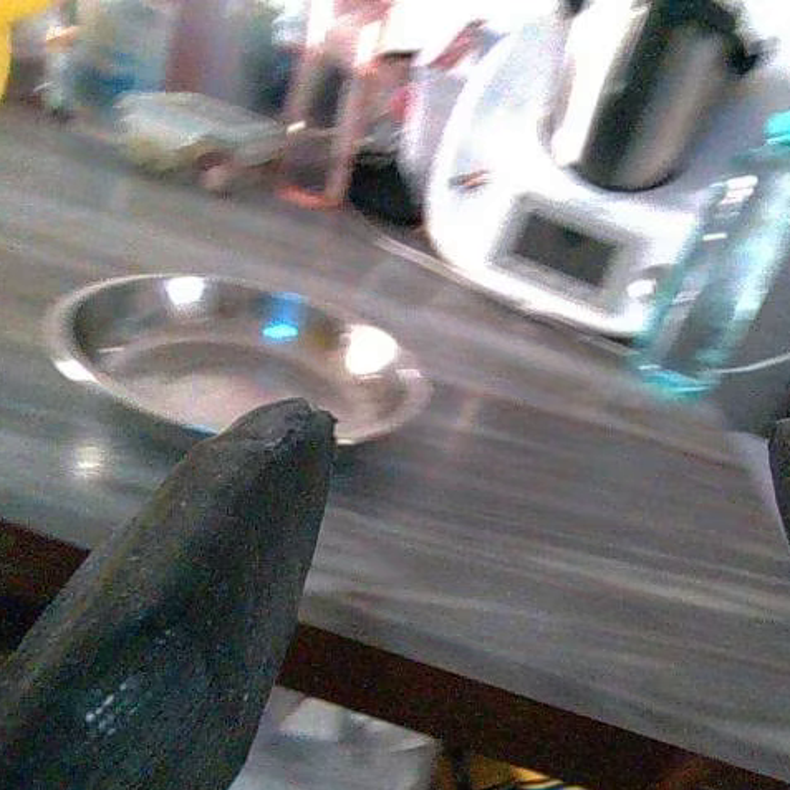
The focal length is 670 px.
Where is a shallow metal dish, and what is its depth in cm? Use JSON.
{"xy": [194, 351], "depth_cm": 32.2}
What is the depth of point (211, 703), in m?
0.065
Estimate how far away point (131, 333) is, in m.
0.302
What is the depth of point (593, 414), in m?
0.462
